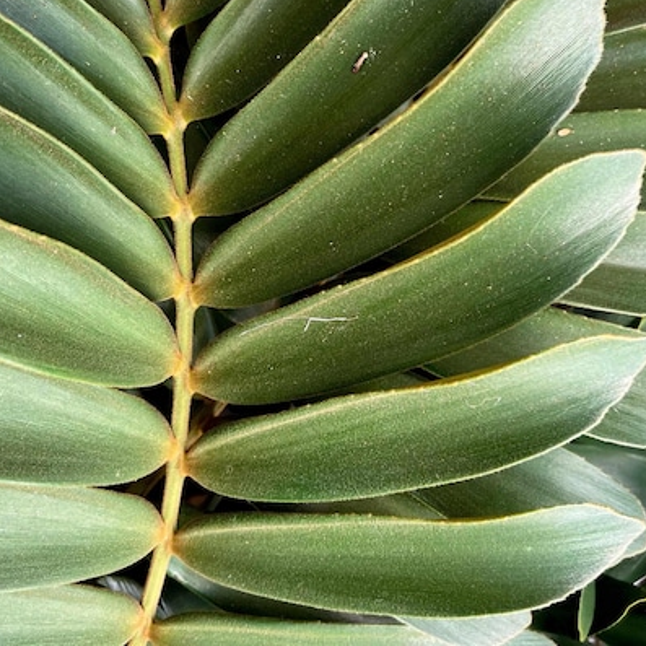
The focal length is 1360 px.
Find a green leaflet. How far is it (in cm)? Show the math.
Position in the image: (409, 558)
Edge pixels: (181, 558), (617, 558)
Size in the image = 617 − 181 = 436 px
Physical size ≈ 11.5 cm
Distance = focal length × physical size / size in the image = 1360 × 11.5 / 436 = 35.9 cm
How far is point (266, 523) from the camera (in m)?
0.38
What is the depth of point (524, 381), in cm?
35.2
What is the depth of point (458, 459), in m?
0.36
